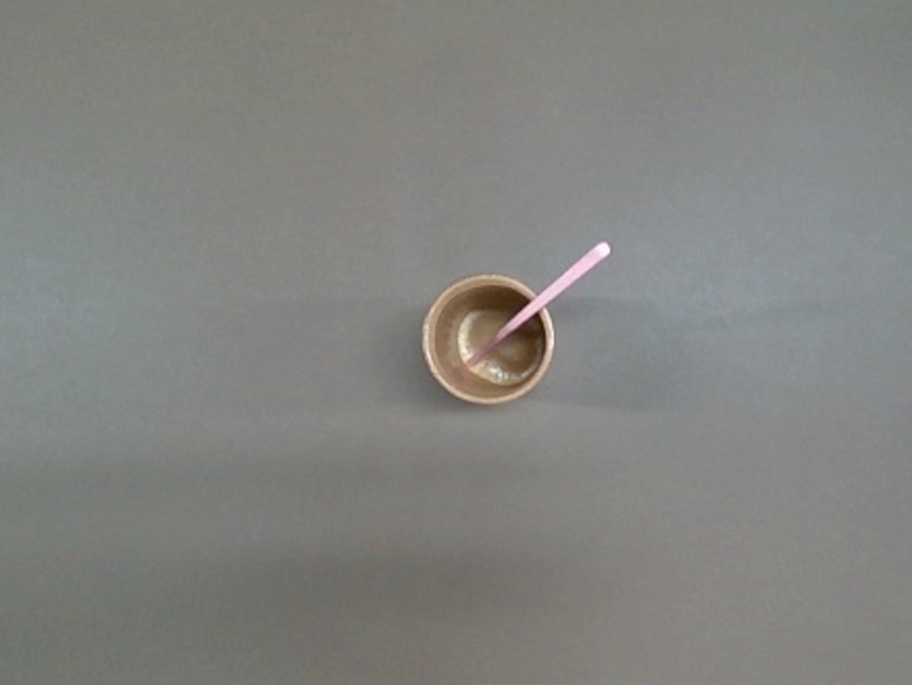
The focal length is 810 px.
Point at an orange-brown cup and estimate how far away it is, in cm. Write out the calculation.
Position in the image: (475, 307)
Edge pixels: (488, 275), (488, 402)
Size in the image = 402 - 275 = 127 px
Actual size ≈ 8.4 cm
Distance from the camera = focal length · actual size / size in the image = 810 · 8.4 / 127 = 53.6 cm
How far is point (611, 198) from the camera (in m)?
0.613
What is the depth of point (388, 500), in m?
0.641
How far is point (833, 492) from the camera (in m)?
0.636
